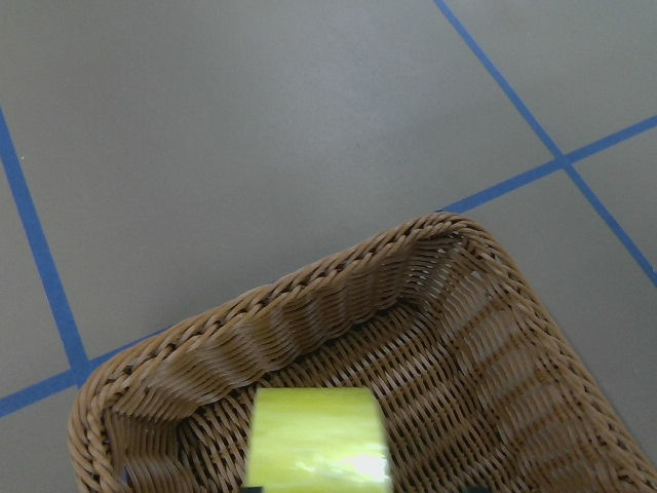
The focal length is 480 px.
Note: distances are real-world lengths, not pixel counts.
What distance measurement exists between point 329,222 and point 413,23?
234mm

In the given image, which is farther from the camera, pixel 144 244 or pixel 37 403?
pixel 144 244

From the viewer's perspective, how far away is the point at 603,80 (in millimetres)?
466

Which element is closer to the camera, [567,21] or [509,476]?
[509,476]

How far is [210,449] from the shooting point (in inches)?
10.27

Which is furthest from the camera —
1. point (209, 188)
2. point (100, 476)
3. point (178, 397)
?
point (209, 188)

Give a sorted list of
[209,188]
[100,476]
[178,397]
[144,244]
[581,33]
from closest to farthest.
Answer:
[100,476] → [178,397] → [144,244] → [209,188] → [581,33]

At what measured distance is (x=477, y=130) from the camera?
0.412m

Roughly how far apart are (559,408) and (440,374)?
68 millimetres

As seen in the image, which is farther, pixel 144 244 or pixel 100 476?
pixel 144 244

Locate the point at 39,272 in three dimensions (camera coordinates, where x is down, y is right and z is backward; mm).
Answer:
(15, -184, -303)

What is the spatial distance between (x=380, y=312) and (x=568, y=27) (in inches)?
15.31

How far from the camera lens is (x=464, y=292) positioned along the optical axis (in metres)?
0.294

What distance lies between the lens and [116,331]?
0.296 metres

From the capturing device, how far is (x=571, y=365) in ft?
0.852

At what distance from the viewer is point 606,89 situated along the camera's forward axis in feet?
1.511

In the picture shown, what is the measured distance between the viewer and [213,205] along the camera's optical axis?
34.2 centimetres

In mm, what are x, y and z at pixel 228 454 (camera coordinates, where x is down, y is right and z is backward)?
(113, -55, -260)

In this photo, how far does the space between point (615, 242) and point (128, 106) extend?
1.315ft

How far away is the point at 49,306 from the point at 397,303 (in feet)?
0.720

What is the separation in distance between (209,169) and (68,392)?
17.4 cm

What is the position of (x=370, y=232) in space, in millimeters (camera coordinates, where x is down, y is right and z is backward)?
(-12, 31, -353)

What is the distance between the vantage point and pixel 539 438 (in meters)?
0.273
